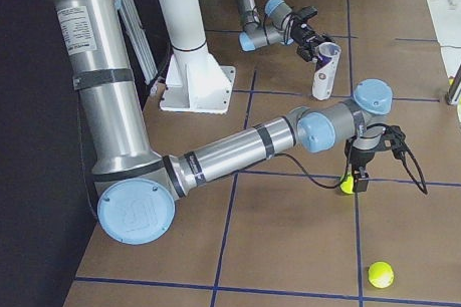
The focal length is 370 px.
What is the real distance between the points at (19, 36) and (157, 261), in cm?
64.6
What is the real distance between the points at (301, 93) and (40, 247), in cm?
101.7
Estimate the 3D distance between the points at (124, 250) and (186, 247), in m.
0.18
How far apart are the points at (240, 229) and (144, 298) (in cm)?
32.4
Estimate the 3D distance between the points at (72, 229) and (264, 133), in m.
0.77
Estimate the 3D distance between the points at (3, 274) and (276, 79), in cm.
110.5
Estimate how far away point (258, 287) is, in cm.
102.3
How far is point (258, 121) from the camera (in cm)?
139.1
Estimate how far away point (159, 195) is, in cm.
60.3
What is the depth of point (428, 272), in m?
1.05
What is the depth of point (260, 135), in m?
0.81
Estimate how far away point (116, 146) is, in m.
0.59
